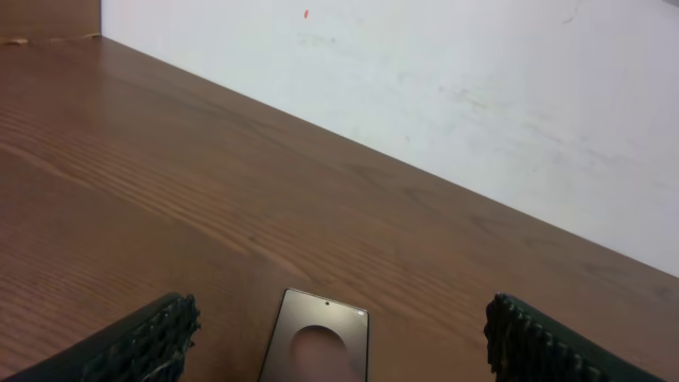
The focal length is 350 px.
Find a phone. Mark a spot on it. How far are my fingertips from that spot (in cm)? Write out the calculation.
Where the fingertips would meet: pixel (338, 313), depth: about 9.5 cm
Phone: pixel (316, 350), depth: about 26.2 cm
Ahead = object depth - fingertip depth = 26.2 - 9.5 = 16.7 cm
Right of the fingertips: about -1.9 cm
Down from the fingertips: about 8.8 cm
Total distance = sqrt(ahead^2 + right^2 + down^2) = sqrt(16.7^2 + (-1.9)^2 + 8.8^2) = 19.0 cm
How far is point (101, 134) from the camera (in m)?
0.39
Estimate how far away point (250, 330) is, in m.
0.26
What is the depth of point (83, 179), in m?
0.32
